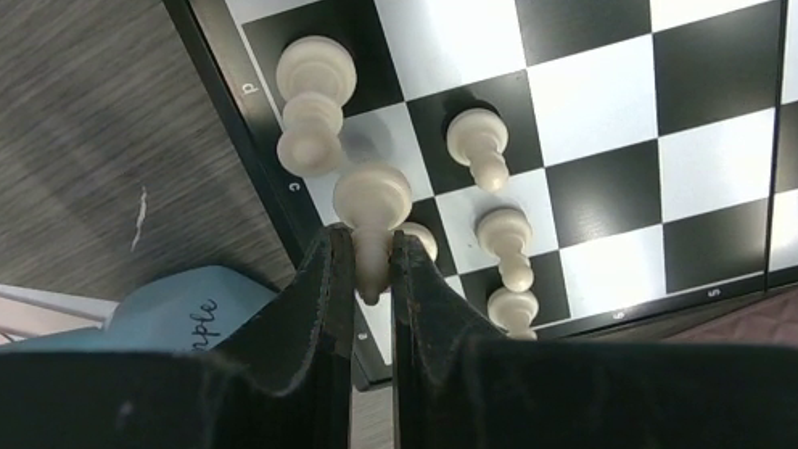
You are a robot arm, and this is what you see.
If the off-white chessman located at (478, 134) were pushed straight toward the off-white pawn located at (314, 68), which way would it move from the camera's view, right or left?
left

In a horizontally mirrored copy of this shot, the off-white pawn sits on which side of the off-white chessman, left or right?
right

